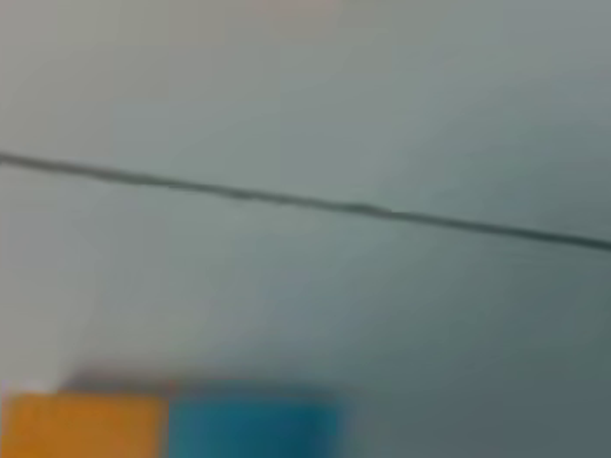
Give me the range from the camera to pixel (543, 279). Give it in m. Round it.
~0.30 metres
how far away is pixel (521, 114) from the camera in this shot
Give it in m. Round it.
~0.31 metres
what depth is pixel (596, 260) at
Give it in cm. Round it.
~30 centimetres
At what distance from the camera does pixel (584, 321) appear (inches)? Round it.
~12 inches
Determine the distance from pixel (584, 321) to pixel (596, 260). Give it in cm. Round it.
~2 centimetres
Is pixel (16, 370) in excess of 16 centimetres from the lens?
yes
